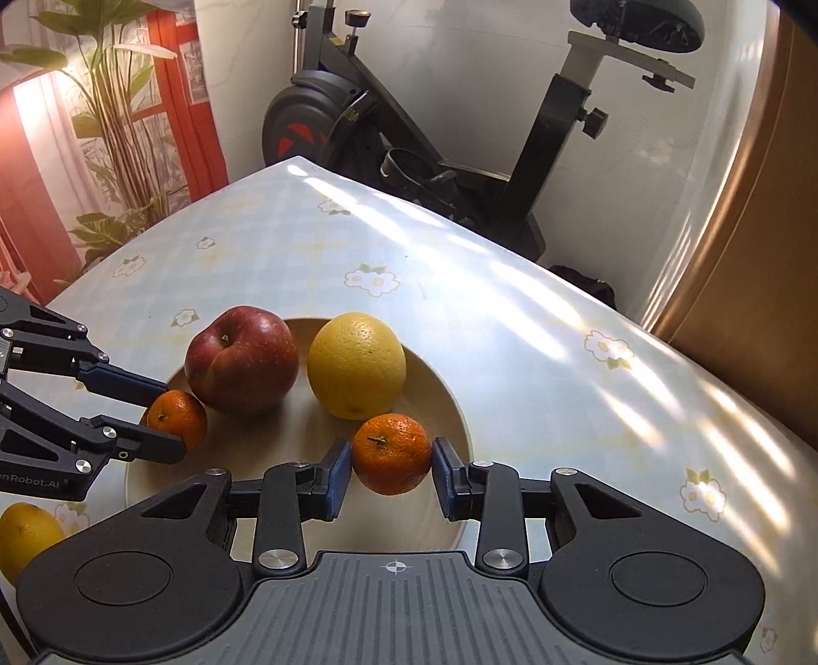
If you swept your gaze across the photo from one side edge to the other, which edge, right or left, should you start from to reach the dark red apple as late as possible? right
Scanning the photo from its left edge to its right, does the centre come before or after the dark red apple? after
